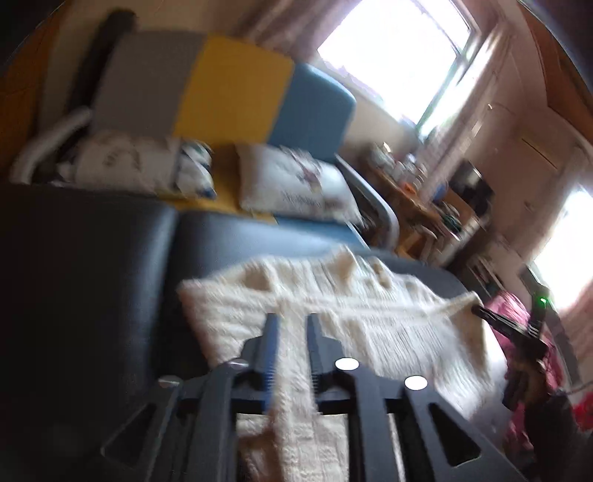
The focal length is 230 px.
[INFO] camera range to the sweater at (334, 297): 25.8 cm.
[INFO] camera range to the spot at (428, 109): 126.4 cm.
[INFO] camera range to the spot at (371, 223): 95.0 cm.
